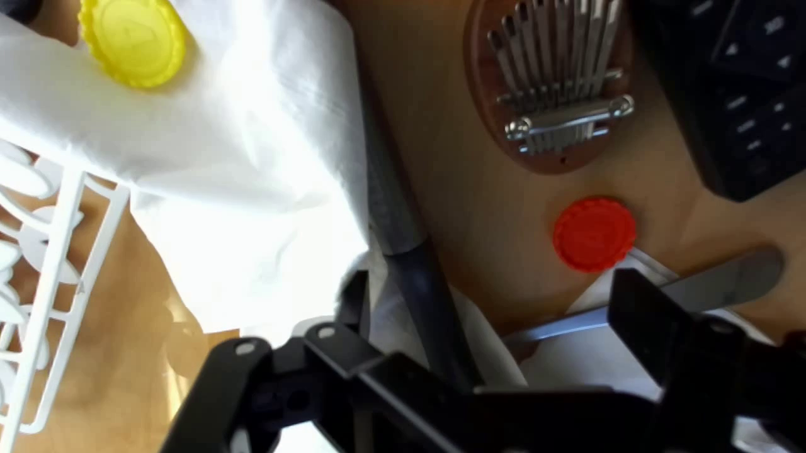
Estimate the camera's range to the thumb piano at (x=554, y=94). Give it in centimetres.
14.9 centimetres
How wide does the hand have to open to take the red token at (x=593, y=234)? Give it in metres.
0.032 metres
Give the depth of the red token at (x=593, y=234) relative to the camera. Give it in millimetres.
185 millimetres
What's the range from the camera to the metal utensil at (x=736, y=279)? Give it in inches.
7.6 inches
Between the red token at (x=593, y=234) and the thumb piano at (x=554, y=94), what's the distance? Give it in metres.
0.064 metres
